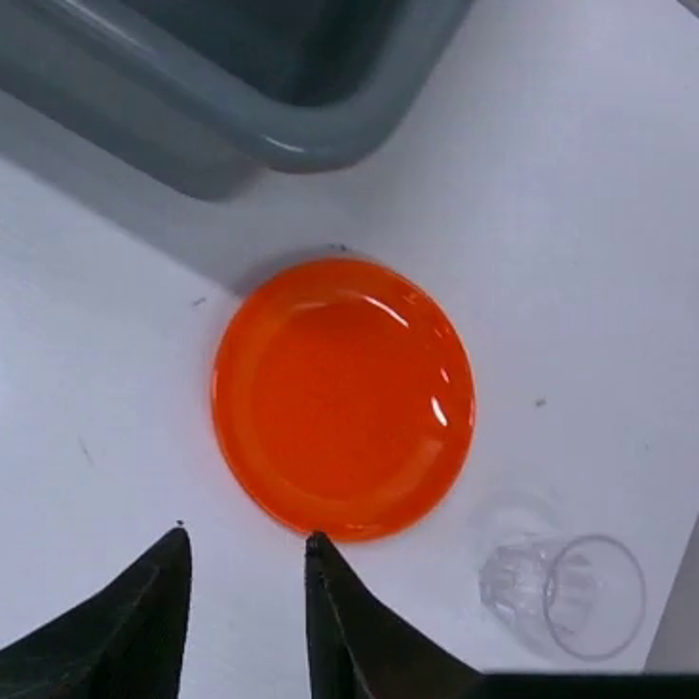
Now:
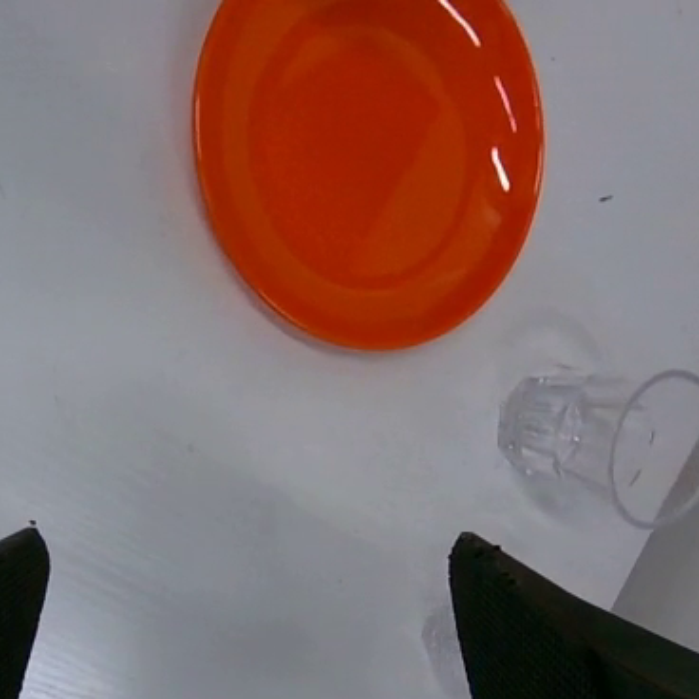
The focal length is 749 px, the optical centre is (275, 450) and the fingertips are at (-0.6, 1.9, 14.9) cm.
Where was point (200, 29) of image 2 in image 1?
[213, 352]
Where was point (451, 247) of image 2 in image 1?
[407, 468]
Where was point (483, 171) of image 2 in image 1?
[426, 414]
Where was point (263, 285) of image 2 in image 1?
[267, 508]
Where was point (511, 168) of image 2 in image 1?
[448, 409]
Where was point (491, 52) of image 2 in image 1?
[420, 331]
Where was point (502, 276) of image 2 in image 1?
[450, 483]
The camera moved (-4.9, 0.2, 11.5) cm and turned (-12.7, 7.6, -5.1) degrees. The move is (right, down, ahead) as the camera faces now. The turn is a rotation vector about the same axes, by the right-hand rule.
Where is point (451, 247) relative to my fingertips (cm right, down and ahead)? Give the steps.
Match in image 1: (407, 468)
Lens distortion: small
Corrected for the turn = (407, 468) rotated by (12.7, -7.6, 5.1) degrees = (313, 308)
Shift in x = 313 - 451 = -138 px
Pixels from centre = 313 - 275 = 38 px
Depth = (focal length * move right - pixels from centre * move ahead) / shift = (749 * (-4.9) - 38 * 11.5) / (-138) = (-3670.1 - 437) / (-138) = -4107.1 / (-138) = 29.8 cm
Right of the camera = (x - centre x) * depth / focal length = (451 - 275) * 29.8 / 749 = 7.0 cm
Down from the camera = (y - centre y) * depth / focal length = (247 - 450) * 29.8 / 749 = -8.1 cm
Offset = (right, down, depth) - fingertips = (7.0, -8.1, 29.8) - (-0.6, 1.9, 14.9) = (7.6, -10.0, 14.9) cm
Between the fingers? no
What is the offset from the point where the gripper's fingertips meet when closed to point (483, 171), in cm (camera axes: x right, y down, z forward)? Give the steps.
Match in image 1: (426, 414)
Lens distortion: small
Corrected for the turn = (426, 414) rotated by (12.7, -7.6, 5.1) degrees = (338, 255)
Shift in x = 338 - 483 = -145 px
Pixels from centre = 338 - 275 = 63 px
Depth = (focal length * move right - pixels from centre * move ahead) / shift = (749 * (-4.9) - 63 * 11.5) / (-145) = (-3670.1 - 724.5) / (-145) = -4394.6 / (-145) = 30.3 cm
Right of the camera = (x - centre x) * depth / focal length = (483 - 275) * 30.3 / 749 = 8.4 cm
Down from the camera = (y - centre y) * depth / focal length = (171 - 450) * 30.3 / 749 = -11.3 cm
Offset = (right, down, depth) - fingertips = (8.4, -11.3, 30.3) - (-0.6, 1.9, 14.9) = (9.0, -13.2, 15.4) cm
Between the fingers? no
